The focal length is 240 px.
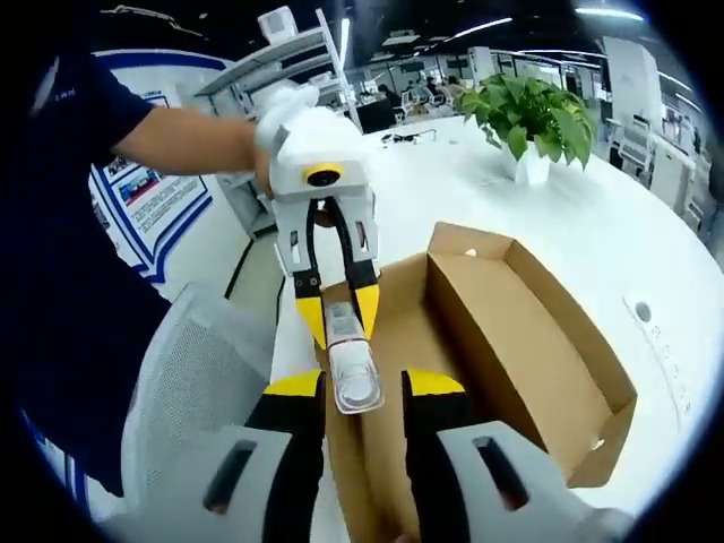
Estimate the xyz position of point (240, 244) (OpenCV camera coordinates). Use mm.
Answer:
(-1232, -226, 2181)

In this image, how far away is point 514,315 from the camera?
0.701 ft

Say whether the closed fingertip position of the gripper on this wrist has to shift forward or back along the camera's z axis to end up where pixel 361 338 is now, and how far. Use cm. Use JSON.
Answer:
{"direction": "forward", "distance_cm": 2.7}

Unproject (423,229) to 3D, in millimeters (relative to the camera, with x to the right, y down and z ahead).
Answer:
(125, -78, 473)

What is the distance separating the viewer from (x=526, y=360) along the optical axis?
0.533 ft

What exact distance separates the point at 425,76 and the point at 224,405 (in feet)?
21.113

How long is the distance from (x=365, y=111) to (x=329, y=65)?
161.0 centimetres

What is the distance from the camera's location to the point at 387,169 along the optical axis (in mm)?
808

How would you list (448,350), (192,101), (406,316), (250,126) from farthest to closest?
(192,101), (406,316), (448,350), (250,126)

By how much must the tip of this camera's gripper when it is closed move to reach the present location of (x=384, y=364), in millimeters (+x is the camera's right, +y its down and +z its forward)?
(16, 67, 153)

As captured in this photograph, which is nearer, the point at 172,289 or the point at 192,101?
the point at 172,289

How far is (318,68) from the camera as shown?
2713 mm

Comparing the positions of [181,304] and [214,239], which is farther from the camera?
[214,239]

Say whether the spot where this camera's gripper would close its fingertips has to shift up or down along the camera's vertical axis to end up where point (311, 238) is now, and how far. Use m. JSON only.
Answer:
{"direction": "up", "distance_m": 0.080}

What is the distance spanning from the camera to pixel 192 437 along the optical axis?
7.36 inches

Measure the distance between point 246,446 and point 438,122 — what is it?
1678mm

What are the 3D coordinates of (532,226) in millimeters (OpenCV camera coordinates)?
(337, -80, 381)

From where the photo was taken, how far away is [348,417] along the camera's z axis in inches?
8.63

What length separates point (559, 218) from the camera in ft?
1.216

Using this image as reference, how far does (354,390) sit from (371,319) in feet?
0.264

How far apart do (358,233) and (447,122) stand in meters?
1.476

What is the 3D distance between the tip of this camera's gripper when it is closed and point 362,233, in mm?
113

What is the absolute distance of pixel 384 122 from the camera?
2.355 m

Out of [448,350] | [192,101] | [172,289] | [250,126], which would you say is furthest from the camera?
[192,101]

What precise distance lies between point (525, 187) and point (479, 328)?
0.508 metres

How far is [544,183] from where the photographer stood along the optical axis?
1.562ft

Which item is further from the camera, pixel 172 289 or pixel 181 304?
pixel 172 289
